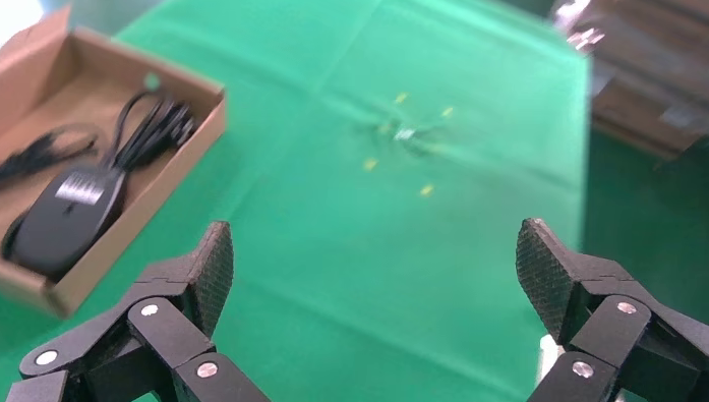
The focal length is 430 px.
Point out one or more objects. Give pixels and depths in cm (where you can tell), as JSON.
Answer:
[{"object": "box", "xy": [144, 201]}, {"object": "cable", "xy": [155, 125]}, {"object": "mouse", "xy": [69, 217], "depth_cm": 29.9}]

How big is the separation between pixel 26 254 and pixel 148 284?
0.769 feet

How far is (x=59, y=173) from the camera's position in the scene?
318 millimetres

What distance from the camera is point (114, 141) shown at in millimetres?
367

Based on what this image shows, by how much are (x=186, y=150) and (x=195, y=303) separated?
0.27 metres

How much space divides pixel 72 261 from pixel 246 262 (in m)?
0.12

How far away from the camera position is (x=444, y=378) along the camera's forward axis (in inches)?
12.65

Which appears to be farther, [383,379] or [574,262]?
[383,379]

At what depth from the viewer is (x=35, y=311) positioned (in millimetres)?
286

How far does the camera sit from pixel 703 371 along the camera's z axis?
94mm

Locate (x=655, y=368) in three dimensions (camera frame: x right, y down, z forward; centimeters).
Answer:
(6.7, 3.7, 10.0)

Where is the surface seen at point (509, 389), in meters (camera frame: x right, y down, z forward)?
(0.114, 0.139, 0.326)

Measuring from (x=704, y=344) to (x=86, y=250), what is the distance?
321 mm

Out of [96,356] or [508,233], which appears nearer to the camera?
[96,356]

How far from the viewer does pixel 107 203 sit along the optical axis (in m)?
0.31

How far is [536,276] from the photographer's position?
0.467ft

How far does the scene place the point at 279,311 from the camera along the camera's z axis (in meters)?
0.33

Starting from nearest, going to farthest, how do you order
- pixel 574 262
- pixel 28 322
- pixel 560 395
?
pixel 560 395
pixel 574 262
pixel 28 322
